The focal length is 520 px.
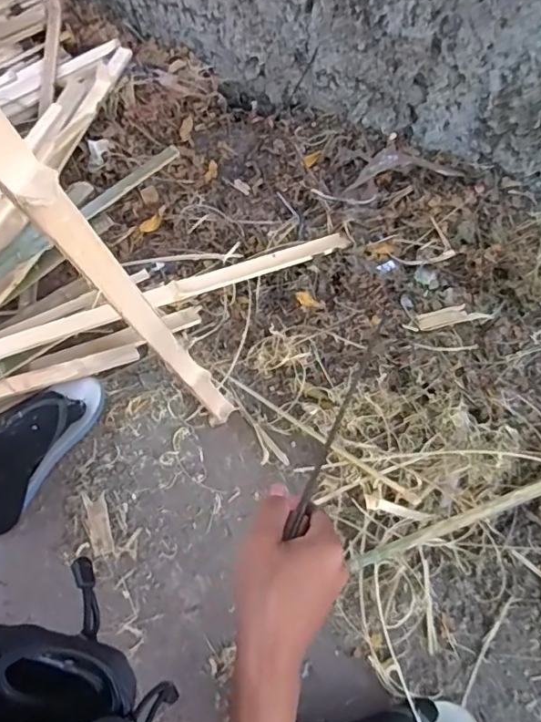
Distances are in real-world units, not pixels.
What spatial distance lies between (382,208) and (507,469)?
0.46 m

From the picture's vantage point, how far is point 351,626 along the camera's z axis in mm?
725

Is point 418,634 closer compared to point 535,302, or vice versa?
point 418,634

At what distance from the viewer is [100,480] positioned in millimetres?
790

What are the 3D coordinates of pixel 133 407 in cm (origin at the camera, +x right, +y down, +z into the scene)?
(-21.8, 7.4, 83.9)

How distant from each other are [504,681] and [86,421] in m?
0.69

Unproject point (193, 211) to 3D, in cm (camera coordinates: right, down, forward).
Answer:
(-13.7, -26.6, 93.3)

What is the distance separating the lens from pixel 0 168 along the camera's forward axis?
0.33 meters

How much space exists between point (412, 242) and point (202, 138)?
469 millimetres

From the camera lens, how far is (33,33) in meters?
1.01

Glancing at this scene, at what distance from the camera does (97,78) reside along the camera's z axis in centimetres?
97.5

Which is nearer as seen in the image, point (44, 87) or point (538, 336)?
point (538, 336)

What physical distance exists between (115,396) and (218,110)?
2.037ft

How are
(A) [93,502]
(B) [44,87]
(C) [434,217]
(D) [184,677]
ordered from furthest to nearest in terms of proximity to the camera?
(B) [44,87]
(C) [434,217]
(A) [93,502]
(D) [184,677]

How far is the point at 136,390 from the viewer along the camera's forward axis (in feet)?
2.79

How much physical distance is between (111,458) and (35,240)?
1.183 feet

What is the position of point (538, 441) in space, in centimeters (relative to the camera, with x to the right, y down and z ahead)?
(40.7, 12.2, 79.4)

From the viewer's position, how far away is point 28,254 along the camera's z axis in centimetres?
81.7

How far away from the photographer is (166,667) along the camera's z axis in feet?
2.25

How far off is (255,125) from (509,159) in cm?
47.5

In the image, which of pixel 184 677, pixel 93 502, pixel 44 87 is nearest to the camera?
pixel 184 677

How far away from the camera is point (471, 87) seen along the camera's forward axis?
2.646 feet
